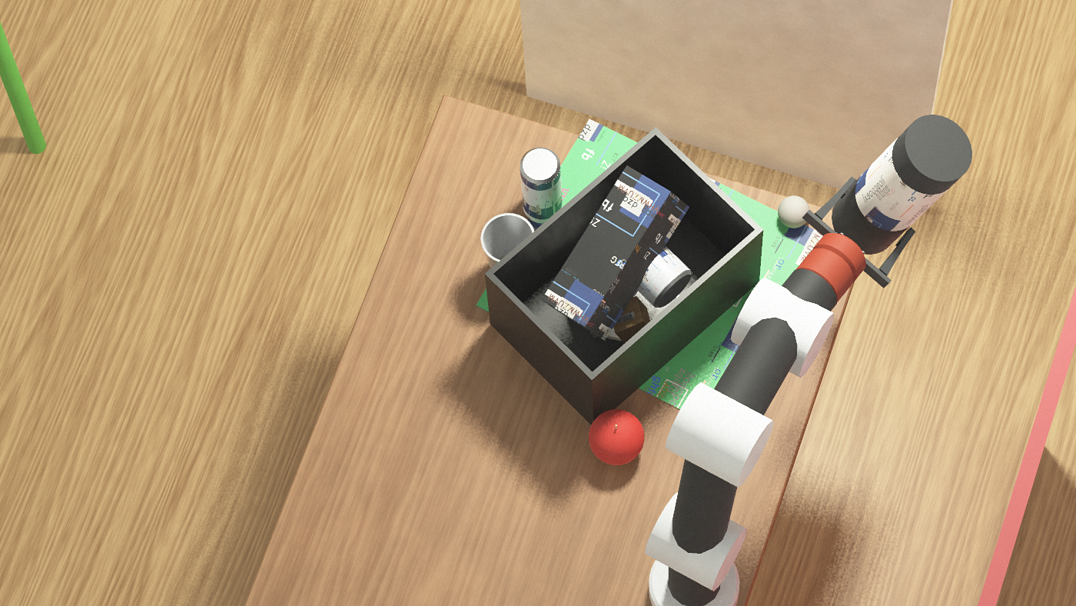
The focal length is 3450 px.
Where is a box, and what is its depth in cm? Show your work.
Position in the image: (616, 252)
Opposite edges: (573, 320), (658, 185)
Size in the image = √((658 - 573)² + (320 - 185)²) = 160 px
Real size ≈ 20.2 cm
Depth = focal length × real size / size in the image = 3450 × 20.2 / 160 = 435.6 cm
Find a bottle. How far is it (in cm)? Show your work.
Position in the image: (903, 183)
Opposite edges: (877, 158), (927, 208)
Size in the image = √((927 - 877)² + (208 - 158)²) = 71 px
Real size ≈ 8.6 cm
Depth = focal length × real size / size in the image = 3450 × 8.6 / 71 = 417.9 cm
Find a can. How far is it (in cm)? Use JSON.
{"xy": [540, 184], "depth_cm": 448.0}
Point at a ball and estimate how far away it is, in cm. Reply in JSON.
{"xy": [792, 211], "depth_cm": 455.1}
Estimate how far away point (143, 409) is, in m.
5.19
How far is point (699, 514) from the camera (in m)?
4.09
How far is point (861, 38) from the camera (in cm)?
482.7
